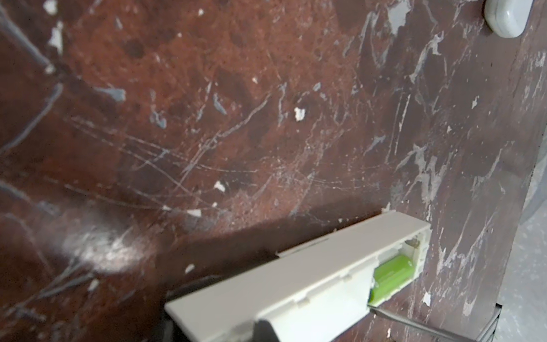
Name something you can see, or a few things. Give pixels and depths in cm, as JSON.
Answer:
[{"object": "long white remote control", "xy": [305, 281], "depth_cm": 11.8}]

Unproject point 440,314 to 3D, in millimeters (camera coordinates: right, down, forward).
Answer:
(158, 131, 376)

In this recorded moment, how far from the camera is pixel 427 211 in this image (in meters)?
0.267

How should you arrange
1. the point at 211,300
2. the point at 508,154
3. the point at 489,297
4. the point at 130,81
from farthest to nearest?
the point at 489,297
the point at 508,154
the point at 211,300
the point at 130,81

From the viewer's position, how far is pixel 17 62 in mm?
57

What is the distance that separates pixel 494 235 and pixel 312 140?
1.482 feet

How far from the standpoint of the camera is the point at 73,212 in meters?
0.072

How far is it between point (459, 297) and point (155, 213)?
42.7 centimetres

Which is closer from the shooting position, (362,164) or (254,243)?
(254,243)

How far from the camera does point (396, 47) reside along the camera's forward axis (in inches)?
6.80

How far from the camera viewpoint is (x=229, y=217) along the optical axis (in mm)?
113

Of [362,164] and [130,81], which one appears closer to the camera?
[130,81]

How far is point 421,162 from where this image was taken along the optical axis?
0.234m

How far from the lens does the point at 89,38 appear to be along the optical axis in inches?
2.58

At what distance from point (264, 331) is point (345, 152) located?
91 mm

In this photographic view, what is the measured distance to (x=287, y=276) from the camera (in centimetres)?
11.9

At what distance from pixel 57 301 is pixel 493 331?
0.813m

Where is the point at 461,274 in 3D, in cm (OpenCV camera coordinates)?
(19.2, 10.1, 40.4)
